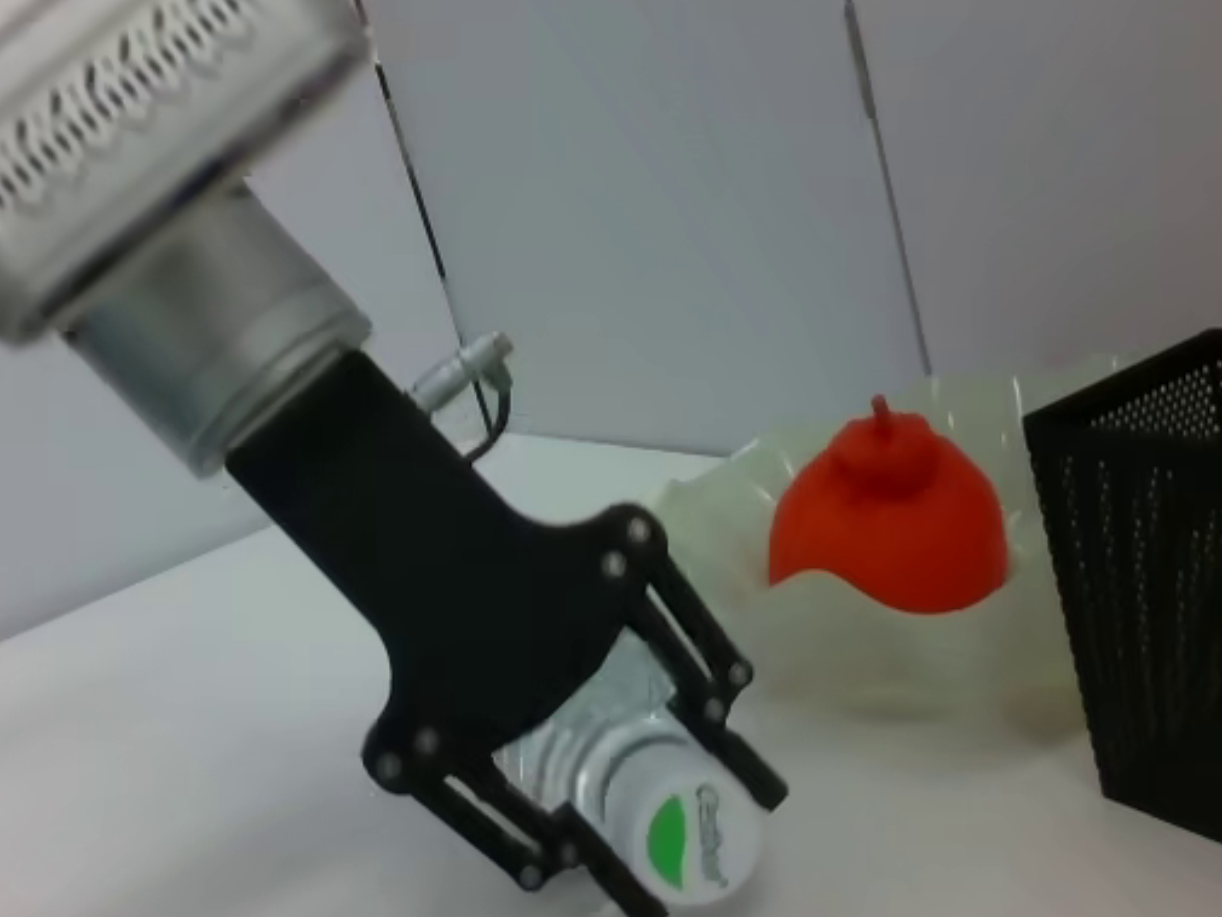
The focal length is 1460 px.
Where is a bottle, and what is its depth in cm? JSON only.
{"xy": [690, 838], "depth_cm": 34.3}
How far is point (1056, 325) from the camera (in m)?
0.581
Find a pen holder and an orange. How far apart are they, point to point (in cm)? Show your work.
Pen holder: at (1211, 569), depth ≈ 33.9 cm
Orange: at (884, 533), depth ≈ 50.2 cm
Difference across the image ≈ 3.7 cm
Depth difference = 50.2 - 33.9 = 16.3 cm
Distance = √(difference across the image² + depth difference²) = √(3.7² + 16.3²) = 16.7 cm
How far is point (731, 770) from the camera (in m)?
0.355
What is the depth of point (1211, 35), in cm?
48.6
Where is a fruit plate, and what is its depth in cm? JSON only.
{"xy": [843, 654], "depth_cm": 46.1}
